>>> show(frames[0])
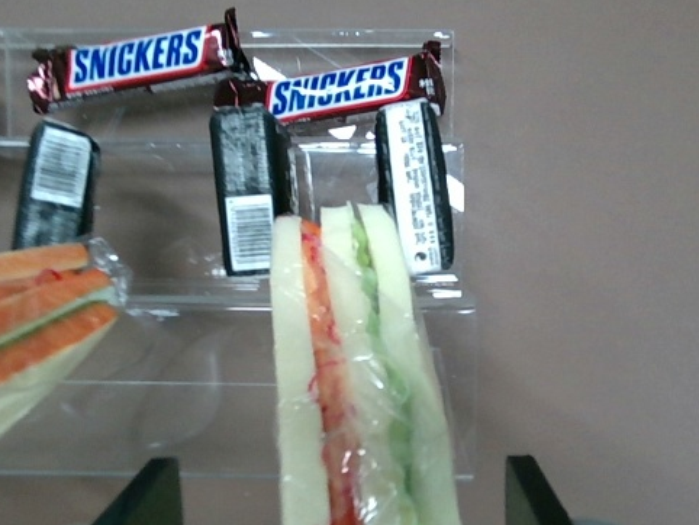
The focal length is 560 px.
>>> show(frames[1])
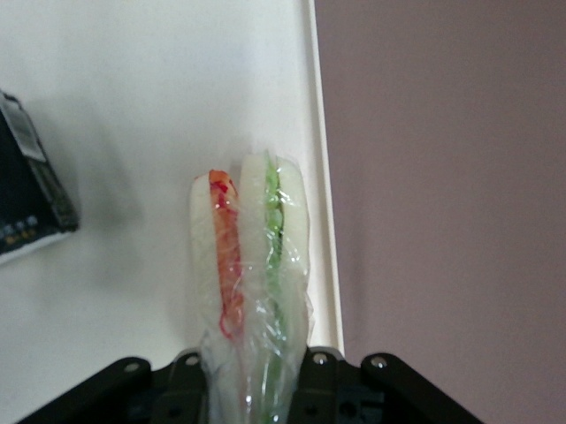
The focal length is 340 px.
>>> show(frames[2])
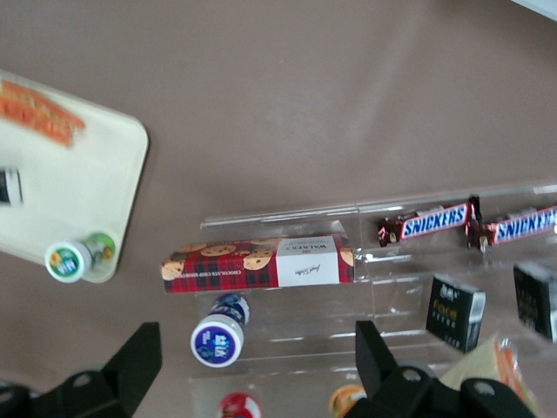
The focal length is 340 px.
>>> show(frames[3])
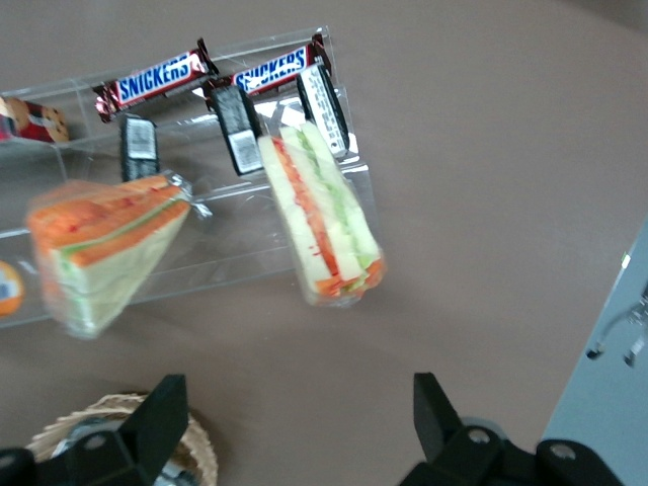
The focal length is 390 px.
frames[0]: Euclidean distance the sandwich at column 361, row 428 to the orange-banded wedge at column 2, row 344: 12.8 centimetres
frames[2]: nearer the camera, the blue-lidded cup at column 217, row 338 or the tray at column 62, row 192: The blue-lidded cup
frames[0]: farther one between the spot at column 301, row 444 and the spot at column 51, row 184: The spot at column 51, row 184
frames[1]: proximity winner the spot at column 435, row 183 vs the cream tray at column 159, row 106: The cream tray at column 159, row 106
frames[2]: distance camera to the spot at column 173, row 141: 50.4 centimetres
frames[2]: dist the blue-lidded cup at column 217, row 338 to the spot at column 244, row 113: 30.9 centimetres
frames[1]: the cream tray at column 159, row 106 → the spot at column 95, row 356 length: 13.9 centimetres
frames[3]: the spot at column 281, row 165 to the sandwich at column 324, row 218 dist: 6.2 centimetres
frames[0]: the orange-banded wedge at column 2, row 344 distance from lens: 19.6 centimetres
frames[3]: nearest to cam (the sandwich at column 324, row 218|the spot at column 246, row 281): The sandwich at column 324, row 218
